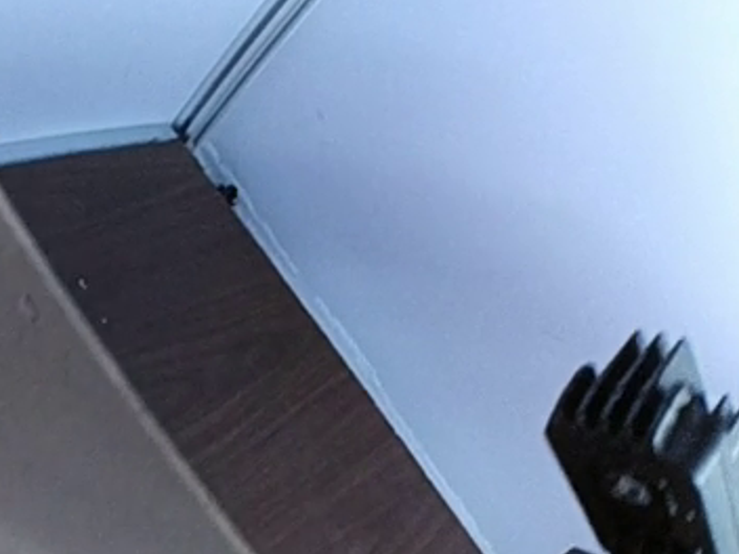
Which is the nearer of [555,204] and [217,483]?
[217,483]

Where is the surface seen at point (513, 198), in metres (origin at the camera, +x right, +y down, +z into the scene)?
(0.130, -0.072, 0.633)

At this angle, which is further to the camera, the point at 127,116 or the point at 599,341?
the point at 127,116

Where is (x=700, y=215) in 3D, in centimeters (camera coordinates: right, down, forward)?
(27.8, -5.8, 55.5)

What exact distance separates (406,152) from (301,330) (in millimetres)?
198

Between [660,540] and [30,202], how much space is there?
1.764 ft

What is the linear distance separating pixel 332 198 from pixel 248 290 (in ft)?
0.453

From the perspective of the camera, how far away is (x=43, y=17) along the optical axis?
0.481 metres

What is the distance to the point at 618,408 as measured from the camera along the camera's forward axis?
11.7 centimetres

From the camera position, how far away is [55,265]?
0.509 m

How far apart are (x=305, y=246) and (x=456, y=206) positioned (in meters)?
0.173

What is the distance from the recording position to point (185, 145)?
0.724 m

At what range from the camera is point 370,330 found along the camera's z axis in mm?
725

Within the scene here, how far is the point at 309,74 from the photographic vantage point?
71.0 cm

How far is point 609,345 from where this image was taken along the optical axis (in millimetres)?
615

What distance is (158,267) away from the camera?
0.587 metres

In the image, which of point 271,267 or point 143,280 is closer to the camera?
point 143,280
